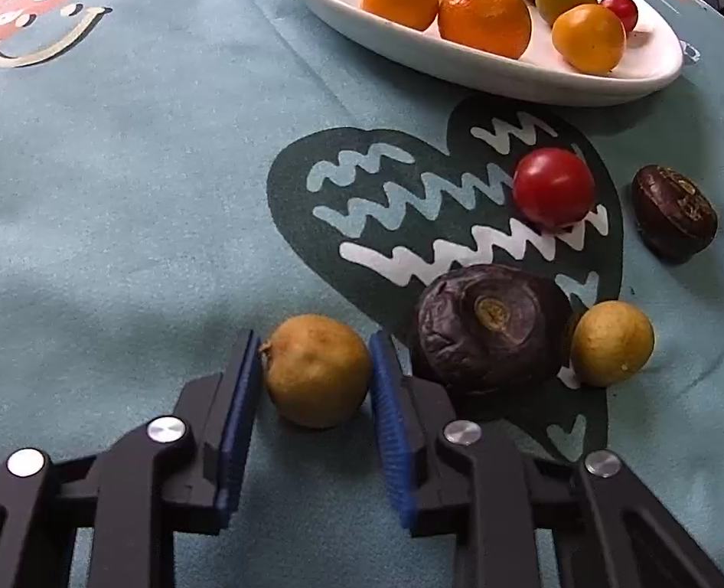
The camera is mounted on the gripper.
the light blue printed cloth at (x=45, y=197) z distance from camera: 14 cm.
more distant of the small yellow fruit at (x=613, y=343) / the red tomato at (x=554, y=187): The red tomato.
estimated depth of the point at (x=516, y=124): 19 cm.
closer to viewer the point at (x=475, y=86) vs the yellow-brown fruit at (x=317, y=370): The yellow-brown fruit at (x=317, y=370).
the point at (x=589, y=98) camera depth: 17 cm.
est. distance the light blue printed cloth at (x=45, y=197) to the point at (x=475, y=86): 18 cm.
